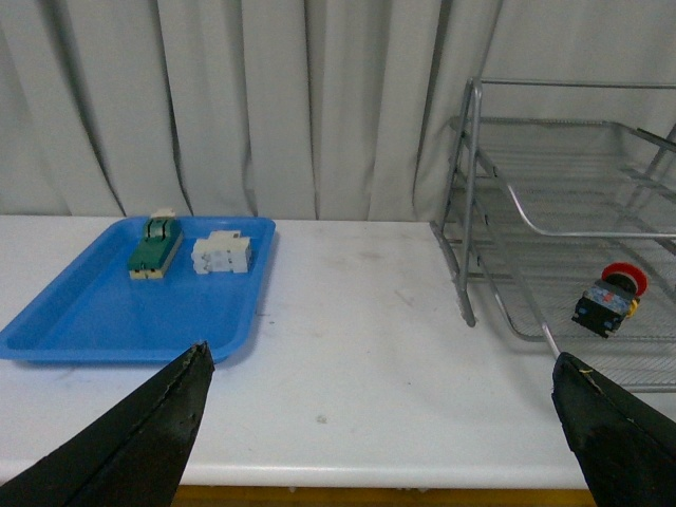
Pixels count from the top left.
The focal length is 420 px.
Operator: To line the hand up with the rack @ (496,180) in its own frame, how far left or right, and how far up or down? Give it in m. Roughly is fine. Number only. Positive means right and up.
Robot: [0.16, -0.08]
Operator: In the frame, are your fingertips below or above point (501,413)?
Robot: above
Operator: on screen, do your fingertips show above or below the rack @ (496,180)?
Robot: below
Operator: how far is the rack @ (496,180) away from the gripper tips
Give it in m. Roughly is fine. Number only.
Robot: 0.38
